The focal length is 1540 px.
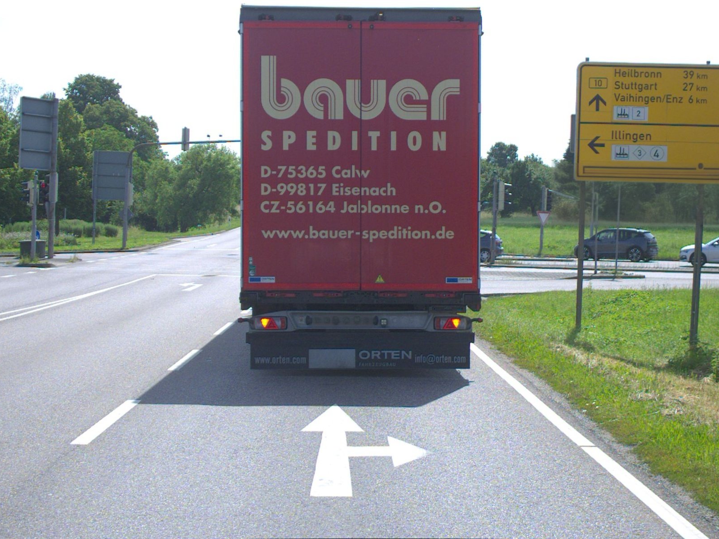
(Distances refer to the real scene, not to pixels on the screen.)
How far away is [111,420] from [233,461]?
246 centimetres

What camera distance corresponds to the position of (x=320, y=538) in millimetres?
7770

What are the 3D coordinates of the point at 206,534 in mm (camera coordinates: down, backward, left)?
(1354, -7914, 784)

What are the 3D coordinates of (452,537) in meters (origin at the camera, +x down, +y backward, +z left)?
(1.35, -7.81, -0.47)

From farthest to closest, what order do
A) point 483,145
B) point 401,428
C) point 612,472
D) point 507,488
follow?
1. point 483,145
2. point 401,428
3. point 612,472
4. point 507,488

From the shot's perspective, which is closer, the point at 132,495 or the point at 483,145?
the point at 132,495

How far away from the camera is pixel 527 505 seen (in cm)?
888

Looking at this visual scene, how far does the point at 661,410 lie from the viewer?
1313cm

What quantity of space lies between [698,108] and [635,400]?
39.3 feet

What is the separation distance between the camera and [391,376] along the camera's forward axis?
16.6 meters

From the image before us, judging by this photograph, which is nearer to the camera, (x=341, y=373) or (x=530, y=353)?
(x=341, y=373)

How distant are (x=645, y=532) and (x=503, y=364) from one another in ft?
34.5

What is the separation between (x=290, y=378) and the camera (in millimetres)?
16356

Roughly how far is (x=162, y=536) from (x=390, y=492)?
1.84 metres

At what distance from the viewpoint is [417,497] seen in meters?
9.06

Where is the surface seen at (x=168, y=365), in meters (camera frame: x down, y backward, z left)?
(1.10, -17.81, 2.20)

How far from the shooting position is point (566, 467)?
10.4 meters

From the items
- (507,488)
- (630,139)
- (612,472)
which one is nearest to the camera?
(507,488)

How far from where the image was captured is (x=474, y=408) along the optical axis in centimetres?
1394

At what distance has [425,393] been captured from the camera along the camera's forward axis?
15081mm

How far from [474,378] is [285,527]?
8.78 metres

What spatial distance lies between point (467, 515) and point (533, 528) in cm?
51

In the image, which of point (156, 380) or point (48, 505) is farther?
point (156, 380)
